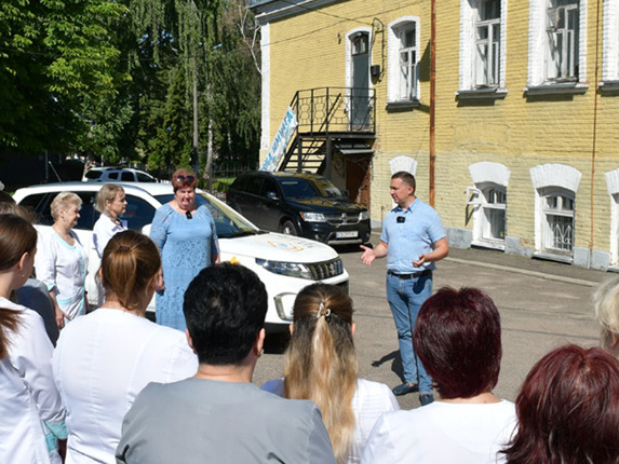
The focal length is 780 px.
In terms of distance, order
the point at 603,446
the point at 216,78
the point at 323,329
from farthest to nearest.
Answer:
the point at 216,78, the point at 323,329, the point at 603,446

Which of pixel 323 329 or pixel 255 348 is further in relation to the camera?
pixel 323 329

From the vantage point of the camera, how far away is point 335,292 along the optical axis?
3.26 meters

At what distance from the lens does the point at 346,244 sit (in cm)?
1844

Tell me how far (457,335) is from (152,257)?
1416 millimetres

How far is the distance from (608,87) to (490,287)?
15.4ft

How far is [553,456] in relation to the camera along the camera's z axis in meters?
2.12

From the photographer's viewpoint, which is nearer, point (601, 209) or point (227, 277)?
point (227, 277)

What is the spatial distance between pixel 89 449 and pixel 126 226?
5.90 m

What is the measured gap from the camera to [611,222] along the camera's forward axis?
15168 mm

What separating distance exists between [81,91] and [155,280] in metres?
20.1

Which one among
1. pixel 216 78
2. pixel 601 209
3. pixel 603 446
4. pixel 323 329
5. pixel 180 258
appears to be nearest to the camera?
pixel 603 446

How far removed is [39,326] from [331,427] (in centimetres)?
130

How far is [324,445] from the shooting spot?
233cm

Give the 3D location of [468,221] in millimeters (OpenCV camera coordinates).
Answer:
(3778, -244, 18851)

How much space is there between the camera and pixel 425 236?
7.08 metres

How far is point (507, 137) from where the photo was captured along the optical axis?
690 inches

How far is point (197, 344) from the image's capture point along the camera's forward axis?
8.21 feet

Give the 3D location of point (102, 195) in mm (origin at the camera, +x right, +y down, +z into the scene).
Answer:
(-1932, -337, 7238)

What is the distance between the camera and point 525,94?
55.7 feet

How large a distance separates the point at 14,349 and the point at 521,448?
6.71ft

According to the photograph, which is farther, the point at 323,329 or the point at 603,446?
the point at 323,329

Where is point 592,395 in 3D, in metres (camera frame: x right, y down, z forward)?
(0.73, 0.43, 2.07)
